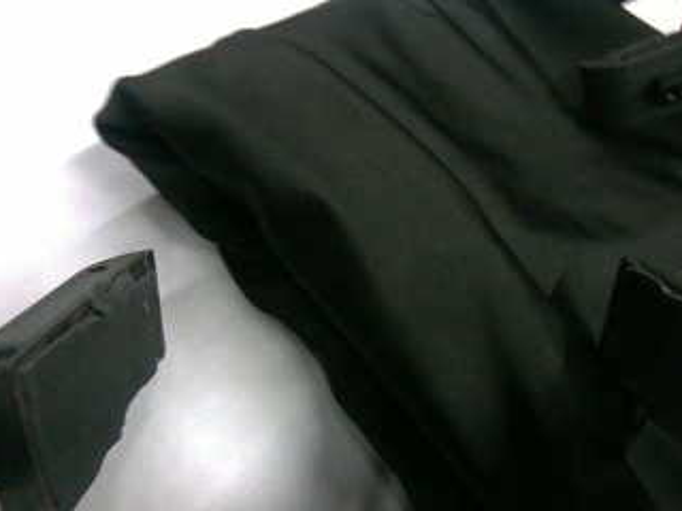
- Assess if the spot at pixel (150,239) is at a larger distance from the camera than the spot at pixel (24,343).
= Yes.
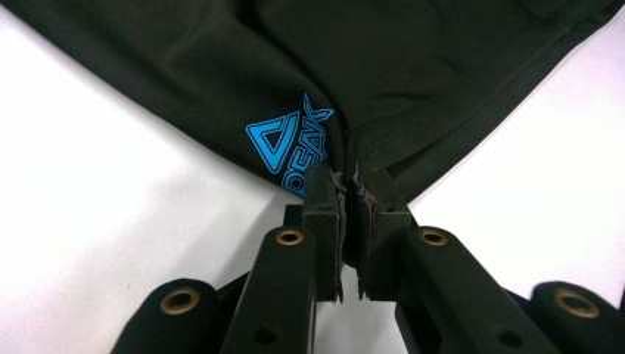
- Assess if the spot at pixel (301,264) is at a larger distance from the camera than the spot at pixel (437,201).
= No.
